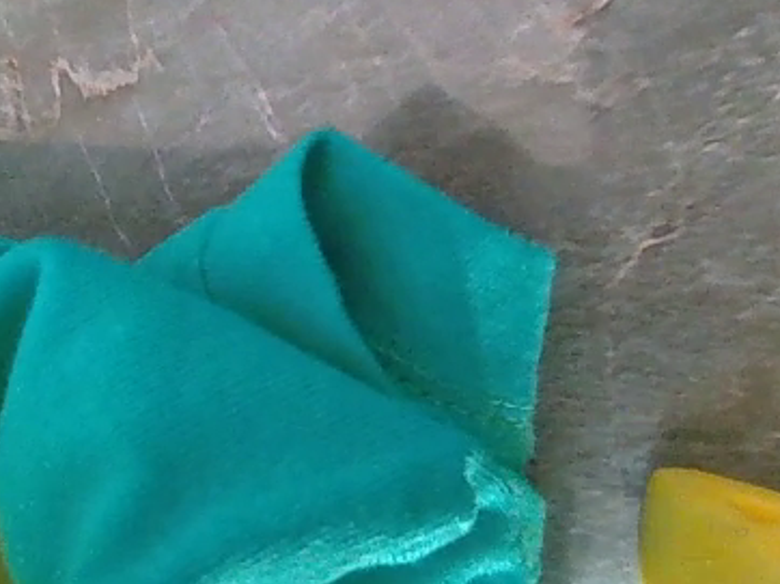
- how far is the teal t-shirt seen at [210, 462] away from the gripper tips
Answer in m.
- 0.032 metres
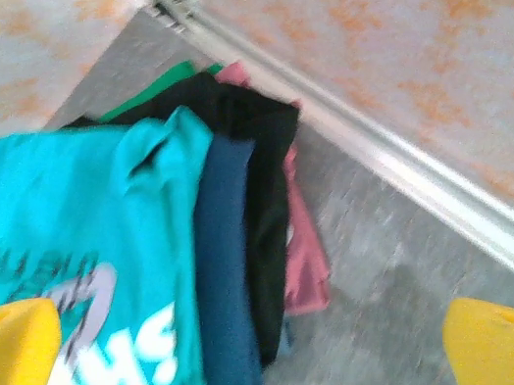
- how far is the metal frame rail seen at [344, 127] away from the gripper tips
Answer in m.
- 0.283 metres
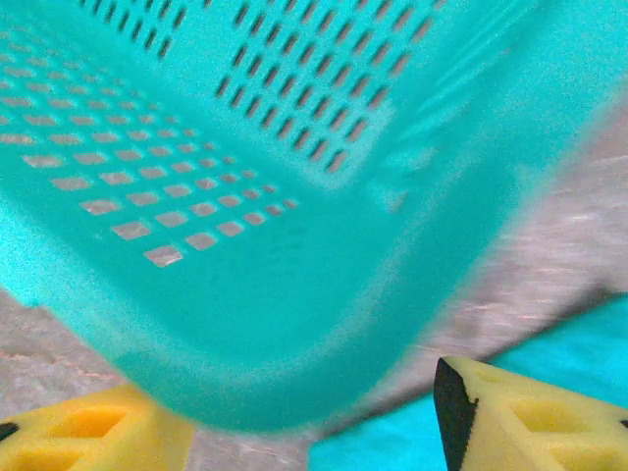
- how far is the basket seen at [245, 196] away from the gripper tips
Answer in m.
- 0.072 metres
